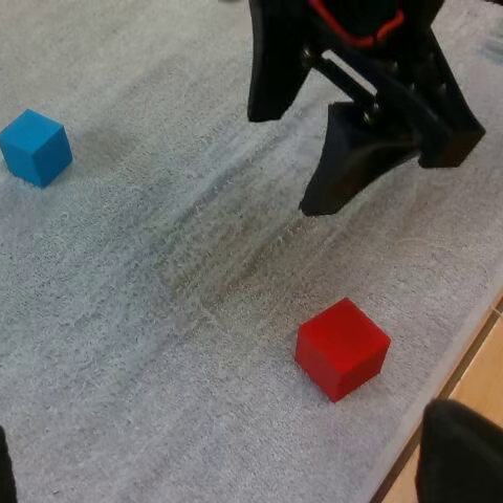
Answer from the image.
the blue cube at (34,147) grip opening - 6 cm
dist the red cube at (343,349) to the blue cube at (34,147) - 29 cm
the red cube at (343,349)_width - 5 cm
